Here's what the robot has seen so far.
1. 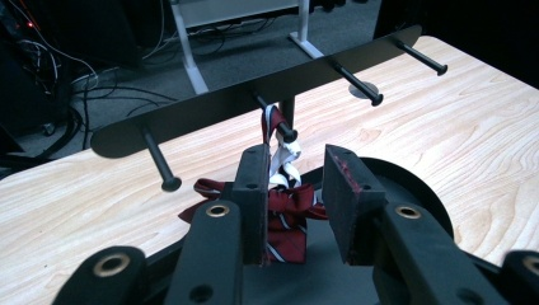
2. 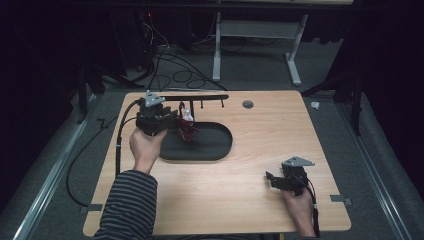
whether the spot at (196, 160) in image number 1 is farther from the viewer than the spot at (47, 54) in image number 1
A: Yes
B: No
B
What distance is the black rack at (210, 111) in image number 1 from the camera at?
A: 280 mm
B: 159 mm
B
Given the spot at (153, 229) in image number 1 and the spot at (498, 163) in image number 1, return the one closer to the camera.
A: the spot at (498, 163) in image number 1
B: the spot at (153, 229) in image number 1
B
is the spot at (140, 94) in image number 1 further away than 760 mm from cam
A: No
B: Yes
B
